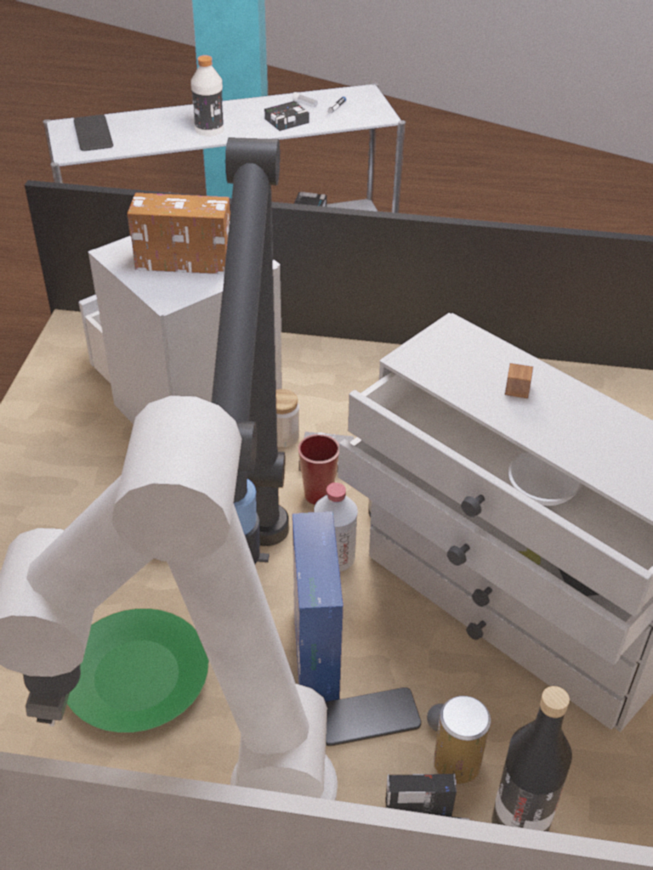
**Question:** From where the camera sits, does the bottle at pixel (535, 768) lie nearer than the plate at pixel (139, 670)?
**Answer:** yes

**Question:** Which is farther from the spot the photo was taken from, the bowl at pixel (541, 480) or the surface at (643, 192)?
**Answer:** the surface at (643, 192)

**Question:** how far is the bowl at pixel (541, 480) from the bottle at pixel (535, 768) in real life
I need it in meters.
**Answer:** 0.37 metres

**Question:** From where this photo was taken, how far away is the can at pixel (462, 738) in meters?
**Answer:** 1.36 metres

